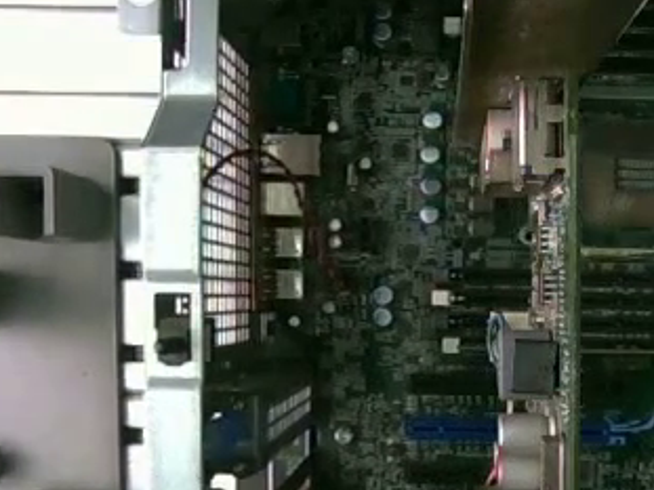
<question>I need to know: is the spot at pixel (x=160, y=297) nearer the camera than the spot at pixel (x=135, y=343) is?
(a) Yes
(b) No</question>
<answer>(a) Yes</answer>
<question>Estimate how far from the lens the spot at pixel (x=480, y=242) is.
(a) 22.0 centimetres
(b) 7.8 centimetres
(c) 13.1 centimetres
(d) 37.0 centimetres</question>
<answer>(d) 37.0 centimetres</answer>
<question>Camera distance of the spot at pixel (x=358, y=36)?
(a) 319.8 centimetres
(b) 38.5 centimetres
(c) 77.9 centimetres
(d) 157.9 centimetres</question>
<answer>(b) 38.5 centimetres</answer>
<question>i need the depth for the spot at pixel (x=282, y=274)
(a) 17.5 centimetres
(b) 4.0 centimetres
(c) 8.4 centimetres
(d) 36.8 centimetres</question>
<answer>(d) 36.8 centimetres</answer>
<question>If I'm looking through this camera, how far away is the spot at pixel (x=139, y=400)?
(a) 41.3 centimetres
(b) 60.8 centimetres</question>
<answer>(a) 41.3 centimetres</answer>
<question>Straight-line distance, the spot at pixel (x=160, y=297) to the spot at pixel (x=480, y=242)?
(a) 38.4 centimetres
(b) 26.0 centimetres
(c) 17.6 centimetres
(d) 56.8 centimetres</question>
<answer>(c) 17.6 centimetres</answer>
